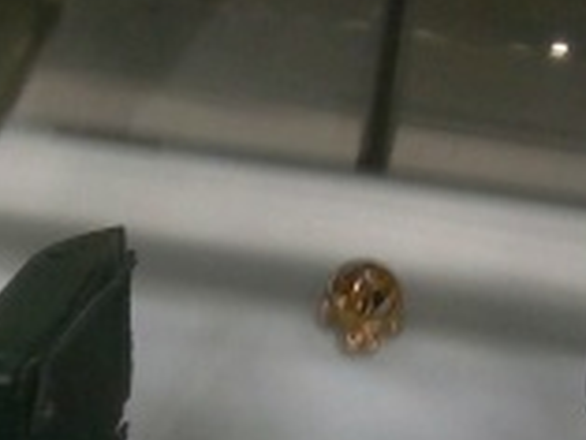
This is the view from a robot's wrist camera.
the surface at (423, 389) camera range ... 120mm
the small golden metal trinket seen at (360, 307) camera range ... 121mm
the surface at (80, 438) camera range ... 73mm
the surface at (307, 259) camera range ... 133mm
the surface at (550, 50) camera range ... 137mm
the surface at (266, 404) camera range ... 118mm
farthest of the surface at (561, 438) and the surface at (494, 151) ... the surface at (494, 151)
